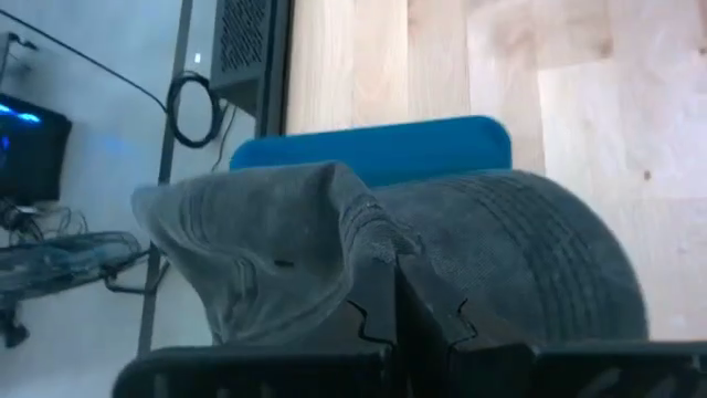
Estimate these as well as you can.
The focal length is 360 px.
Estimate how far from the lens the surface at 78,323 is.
157.3 centimeters.

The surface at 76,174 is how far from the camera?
185.3 centimeters.

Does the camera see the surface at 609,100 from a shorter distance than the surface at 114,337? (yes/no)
Yes.

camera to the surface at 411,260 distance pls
10.0 centimeters.

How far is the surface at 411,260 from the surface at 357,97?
22.9 centimeters.

